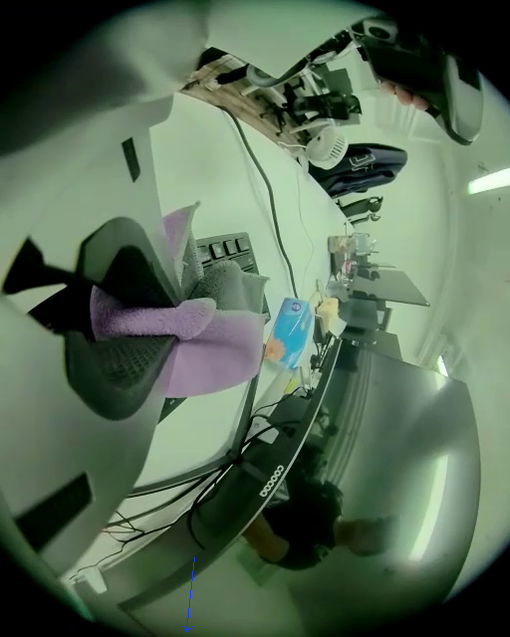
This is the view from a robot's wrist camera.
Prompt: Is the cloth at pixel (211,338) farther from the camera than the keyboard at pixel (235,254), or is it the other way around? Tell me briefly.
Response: The keyboard is deeper.

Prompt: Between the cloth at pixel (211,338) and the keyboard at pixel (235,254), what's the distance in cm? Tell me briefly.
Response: Straight line: 10.9 centimetres.

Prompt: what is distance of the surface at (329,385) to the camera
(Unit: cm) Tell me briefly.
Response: 23.3 centimetres, roughly.

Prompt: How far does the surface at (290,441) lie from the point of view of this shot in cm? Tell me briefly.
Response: Close to 16.9 centimetres.

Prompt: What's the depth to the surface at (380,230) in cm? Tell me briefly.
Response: 232.7 centimetres.

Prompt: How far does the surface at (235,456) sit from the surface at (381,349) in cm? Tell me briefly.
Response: They're about 98.2 centimetres apart.

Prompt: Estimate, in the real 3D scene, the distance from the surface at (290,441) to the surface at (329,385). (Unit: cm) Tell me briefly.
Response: It comes to 11.5 centimetres.

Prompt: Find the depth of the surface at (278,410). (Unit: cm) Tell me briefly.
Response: About 33.7 centimetres.

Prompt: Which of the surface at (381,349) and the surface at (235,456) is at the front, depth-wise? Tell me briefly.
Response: the surface at (235,456)

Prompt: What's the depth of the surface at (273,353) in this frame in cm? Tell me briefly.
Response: I'd say 27.2 centimetres.

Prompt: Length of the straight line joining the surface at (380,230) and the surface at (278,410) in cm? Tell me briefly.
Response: Best guess: 395.5 centimetres.

